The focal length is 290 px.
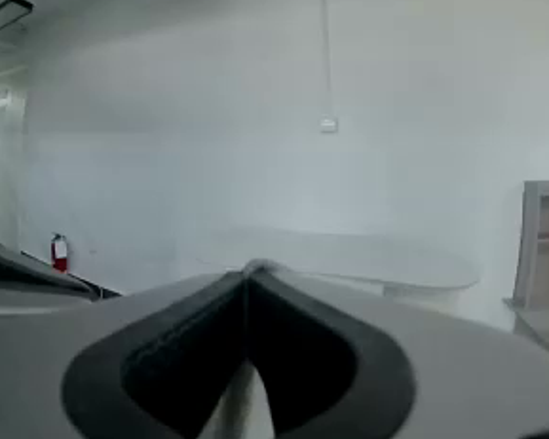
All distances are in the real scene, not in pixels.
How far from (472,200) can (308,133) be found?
906mm

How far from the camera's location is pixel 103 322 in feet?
0.218

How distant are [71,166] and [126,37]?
1.131 metres

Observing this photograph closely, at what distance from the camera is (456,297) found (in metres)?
0.969

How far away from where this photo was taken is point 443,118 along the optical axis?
1.285 m

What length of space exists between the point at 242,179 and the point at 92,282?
152.9 cm

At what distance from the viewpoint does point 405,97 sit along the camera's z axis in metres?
1.311

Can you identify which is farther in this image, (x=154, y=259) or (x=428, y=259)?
(x=154, y=259)

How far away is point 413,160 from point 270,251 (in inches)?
32.61

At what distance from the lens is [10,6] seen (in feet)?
3.904

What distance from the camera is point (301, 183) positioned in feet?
5.022

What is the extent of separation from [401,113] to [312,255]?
833mm

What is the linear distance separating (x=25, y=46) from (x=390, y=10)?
3455mm

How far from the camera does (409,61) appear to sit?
4.151 ft

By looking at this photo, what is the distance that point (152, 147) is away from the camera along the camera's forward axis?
1723 mm

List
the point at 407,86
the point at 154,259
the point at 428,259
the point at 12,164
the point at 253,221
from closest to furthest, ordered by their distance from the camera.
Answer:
the point at 428,259 < the point at 407,86 < the point at 253,221 < the point at 154,259 < the point at 12,164

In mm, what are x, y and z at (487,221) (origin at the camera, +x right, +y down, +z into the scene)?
(1068, 70, 1328)

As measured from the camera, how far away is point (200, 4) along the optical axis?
1.468 m

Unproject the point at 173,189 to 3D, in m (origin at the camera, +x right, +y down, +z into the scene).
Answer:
(-0.629, -0.171, 1.733)

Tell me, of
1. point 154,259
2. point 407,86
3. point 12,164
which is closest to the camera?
point 407,86

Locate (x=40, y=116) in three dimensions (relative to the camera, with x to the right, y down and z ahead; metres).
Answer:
(-2.135, -0.794, 1.994)

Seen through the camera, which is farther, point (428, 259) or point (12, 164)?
point (12, 164)

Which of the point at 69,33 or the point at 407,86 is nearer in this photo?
the point at 407,86
